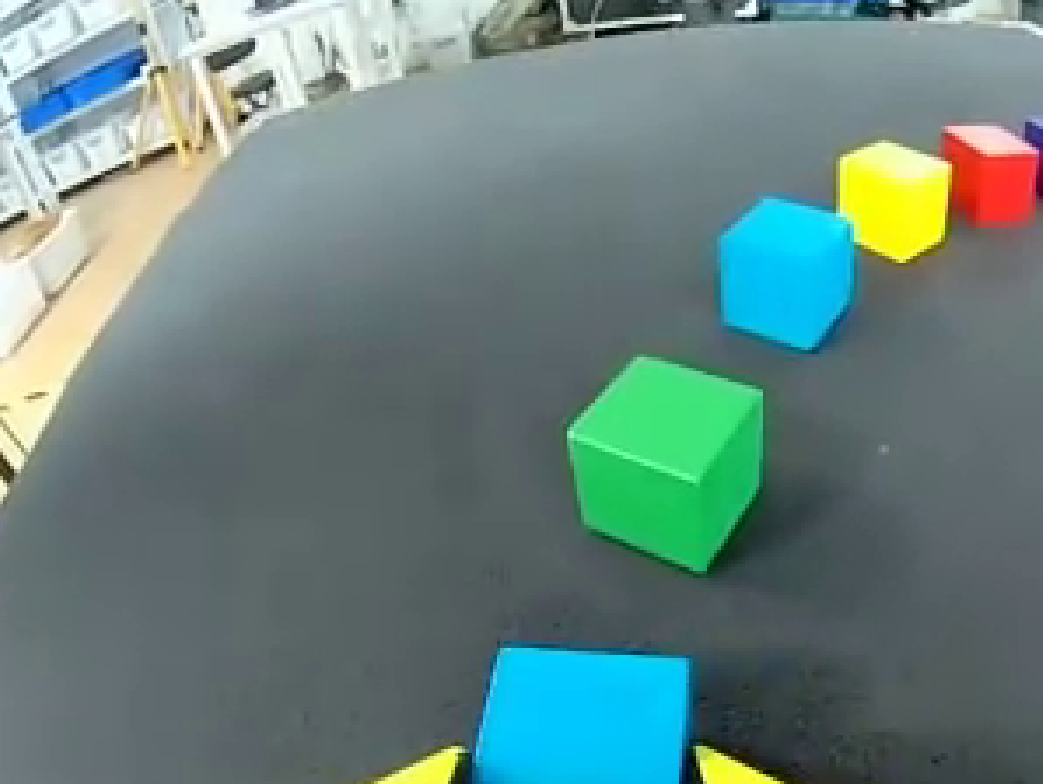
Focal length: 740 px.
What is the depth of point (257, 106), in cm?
331.4
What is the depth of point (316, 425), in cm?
20.8
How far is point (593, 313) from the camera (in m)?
0.227
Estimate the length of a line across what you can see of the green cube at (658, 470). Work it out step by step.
Real span ≈ 4.0 cm
Edges: (630, 545), (698, 368)
Apparent span = √((698 - 630)² + (545 - 368)²) = 190 px
